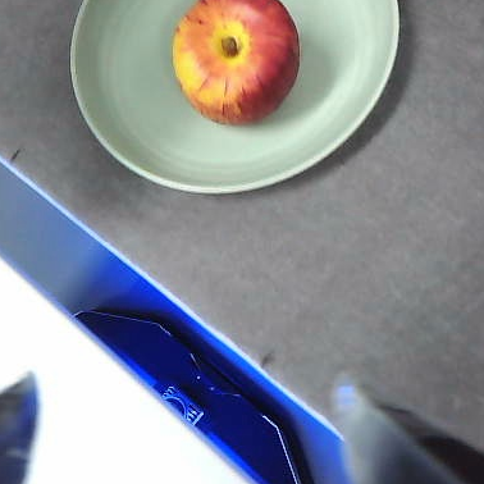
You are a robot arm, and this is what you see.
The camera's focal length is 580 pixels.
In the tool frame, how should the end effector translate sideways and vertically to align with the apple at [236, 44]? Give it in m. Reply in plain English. The alignment correction needed for the apple at [236, 44] in the gripper's frame is 0.025 meters right and 0.078 meters up.
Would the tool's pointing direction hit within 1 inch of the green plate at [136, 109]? No.
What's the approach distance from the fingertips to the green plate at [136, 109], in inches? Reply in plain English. The fingertips would draw level with the green plate at [136, 109] after a forward move of 11.3 inches.
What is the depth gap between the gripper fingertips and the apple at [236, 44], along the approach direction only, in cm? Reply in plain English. Moving straight along its axis, the tool tip reaches the level of the apple at [236, 44] after 21.9 centimeters.
